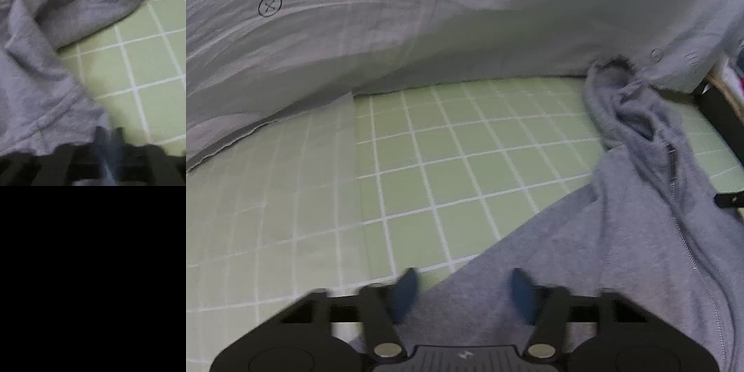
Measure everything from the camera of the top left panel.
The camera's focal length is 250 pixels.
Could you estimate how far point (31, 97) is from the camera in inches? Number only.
6.6
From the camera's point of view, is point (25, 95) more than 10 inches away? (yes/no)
No
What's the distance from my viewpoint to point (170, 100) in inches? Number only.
6.1
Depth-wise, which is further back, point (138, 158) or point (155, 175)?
point (138, 158)
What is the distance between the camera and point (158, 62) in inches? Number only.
6.7
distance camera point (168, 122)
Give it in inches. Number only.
5.8
